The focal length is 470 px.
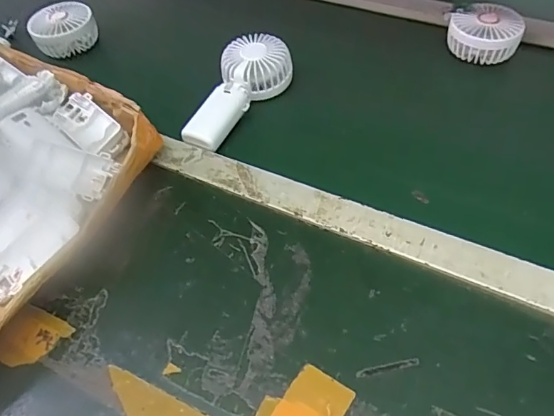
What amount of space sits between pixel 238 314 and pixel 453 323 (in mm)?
180

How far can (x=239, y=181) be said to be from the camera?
500 mm

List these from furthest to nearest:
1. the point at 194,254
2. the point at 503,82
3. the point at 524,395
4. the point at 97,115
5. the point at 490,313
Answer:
the point at 503,82, the point at 97,115, the point at 194,254, the point at 490,313, the point at 524,395

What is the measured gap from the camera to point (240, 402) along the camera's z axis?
36.5 cm

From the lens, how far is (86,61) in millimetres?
702

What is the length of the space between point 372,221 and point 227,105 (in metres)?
0.221

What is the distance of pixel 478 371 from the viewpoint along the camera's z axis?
0.370 m

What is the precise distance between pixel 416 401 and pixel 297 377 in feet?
0.300

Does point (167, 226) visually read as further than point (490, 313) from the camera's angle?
Yes

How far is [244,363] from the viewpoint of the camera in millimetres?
384

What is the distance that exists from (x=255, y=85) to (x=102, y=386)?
363 millimetres

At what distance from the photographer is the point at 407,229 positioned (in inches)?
17.67

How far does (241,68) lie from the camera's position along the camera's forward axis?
0.565 metres

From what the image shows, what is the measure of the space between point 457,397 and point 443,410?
0.015 meters

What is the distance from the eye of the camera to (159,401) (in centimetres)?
36.6

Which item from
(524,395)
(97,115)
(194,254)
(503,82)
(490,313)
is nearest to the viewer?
(524,395)

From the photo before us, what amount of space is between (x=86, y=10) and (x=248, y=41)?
0.869 feet

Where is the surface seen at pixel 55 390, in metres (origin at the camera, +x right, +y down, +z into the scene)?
(-0.175, 0.144, 0.376)

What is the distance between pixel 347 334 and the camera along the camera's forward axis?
1.298ft

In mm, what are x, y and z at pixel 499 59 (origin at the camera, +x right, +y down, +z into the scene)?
(276, -184, 590)

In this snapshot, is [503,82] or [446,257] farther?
[503,82]

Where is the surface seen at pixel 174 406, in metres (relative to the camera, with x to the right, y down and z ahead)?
(-0.078, 0.152, 0.364)

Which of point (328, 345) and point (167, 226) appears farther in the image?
point (167, 226)
